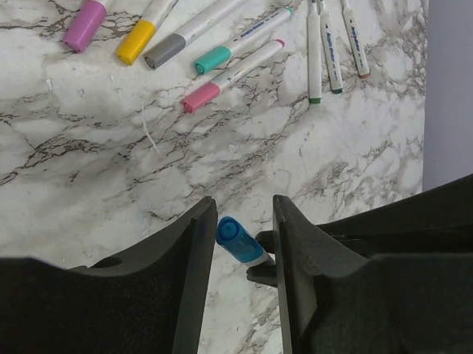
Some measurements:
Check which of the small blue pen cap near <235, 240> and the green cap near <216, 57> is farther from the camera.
green cap
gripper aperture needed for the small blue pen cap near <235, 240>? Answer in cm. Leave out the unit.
1.2
